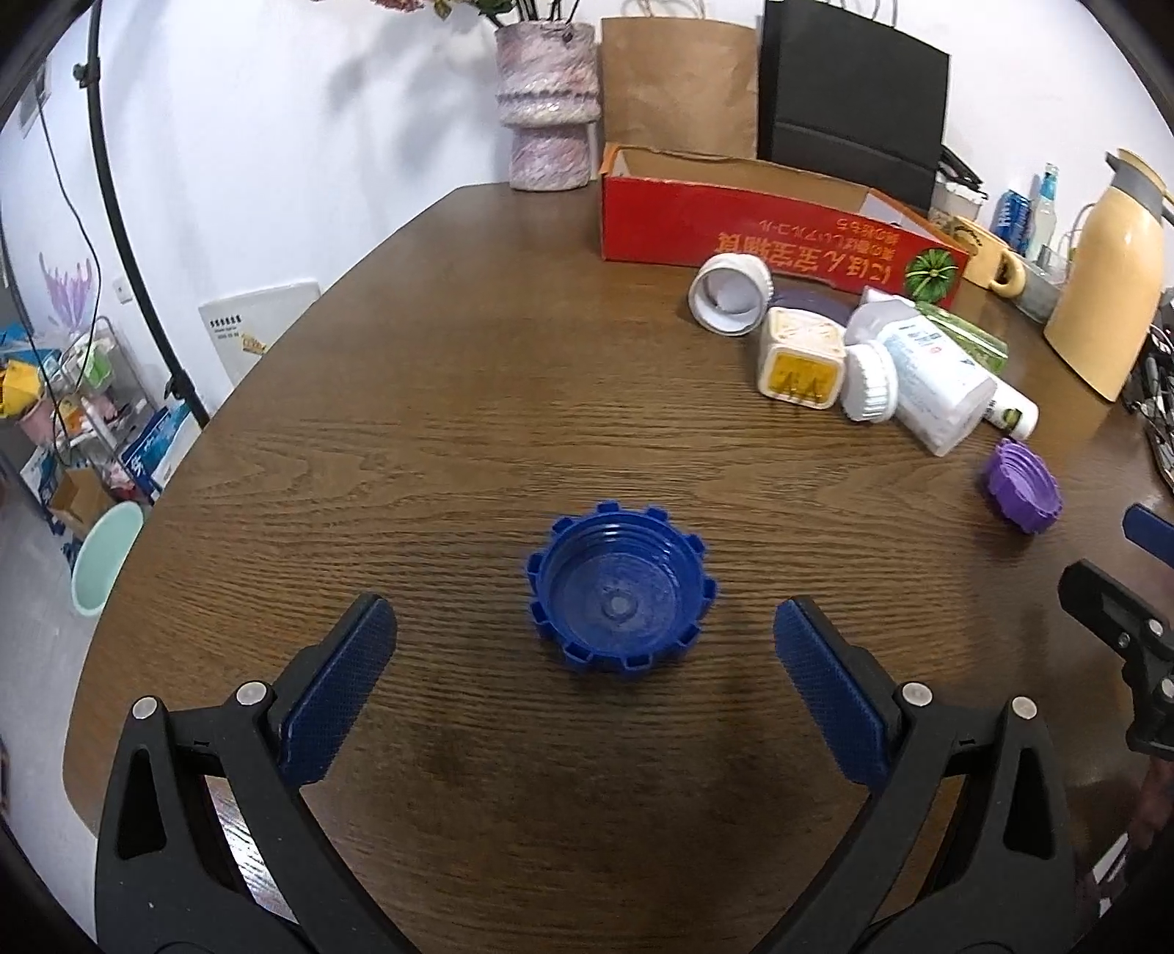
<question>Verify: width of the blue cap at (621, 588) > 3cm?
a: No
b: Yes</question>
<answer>b</answer>
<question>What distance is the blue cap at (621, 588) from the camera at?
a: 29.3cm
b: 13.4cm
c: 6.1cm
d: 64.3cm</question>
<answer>b</answer>
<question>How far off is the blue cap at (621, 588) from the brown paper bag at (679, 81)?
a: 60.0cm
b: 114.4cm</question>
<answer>a</answer>
